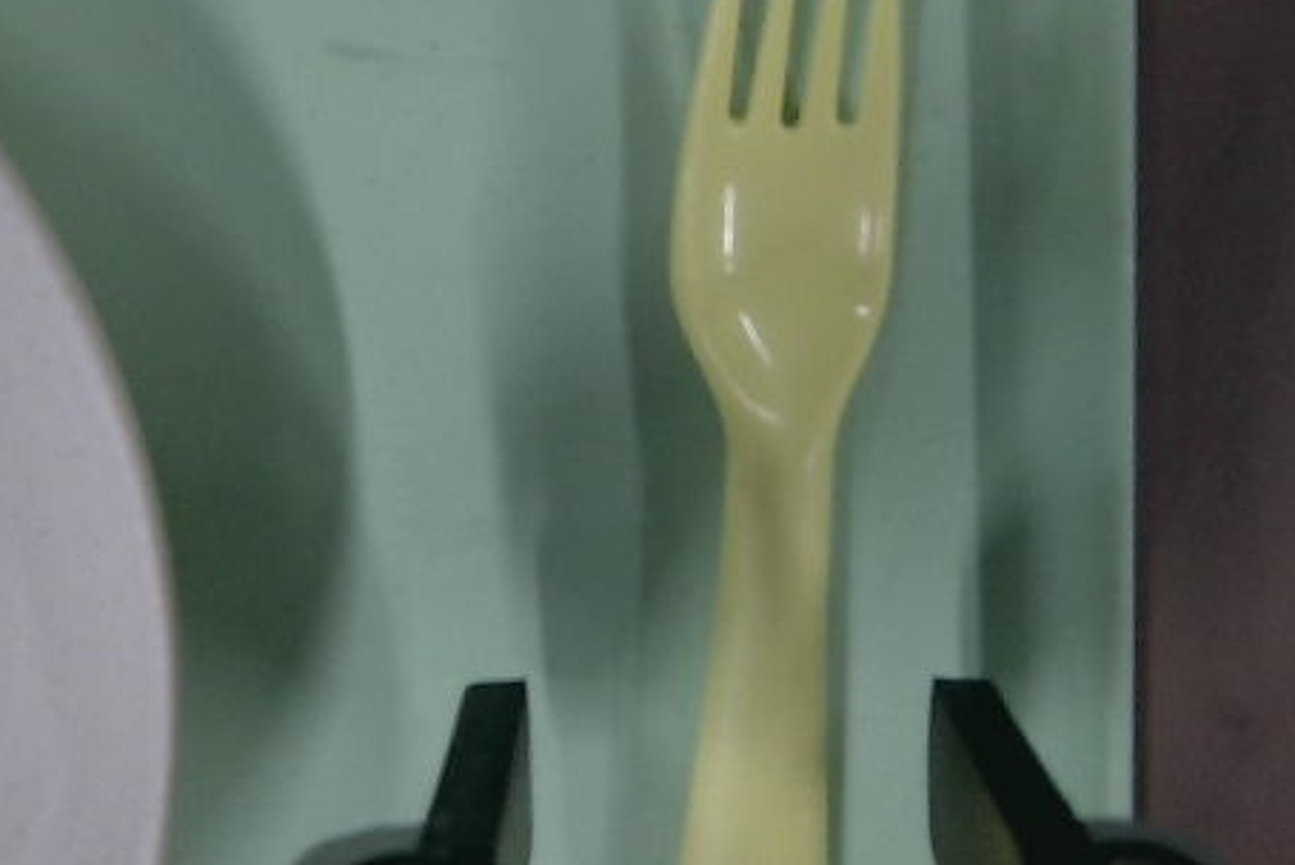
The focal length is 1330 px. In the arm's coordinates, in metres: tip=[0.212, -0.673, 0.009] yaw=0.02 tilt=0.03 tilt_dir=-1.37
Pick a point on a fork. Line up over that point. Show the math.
Fork: pixel (785, 181)
Where the gripper would land: (728, 756)
Error right in the picture ~ 0.007 m
Error up in the picture ~ 0.070 m
Picture right, in the arm's axes = (cos(yaw), sin(yaw)) = (cos(0.02), sin(0.02)) = (1.000, 0.020)
Picture up, in the arm's axes = (-sin(yaw), cos(yaw)) = (-0.020, 1.000)
Move = error right * picture right + error up * picture up = 0.007 * (1.000, 0.020) + 0.070 * (-0.020, 1.000) = (0.006, 0.070) m
Goal = tip + move = (0.212, -0.673) + (0.006, 0.070) = (0.218, -0.603) m
Length of the move = sqrt(0.006**2 + 0.070**2) = 0.070 m
Lined up before moving (within 0.02 m)? 0.070 >= 0.02, so no
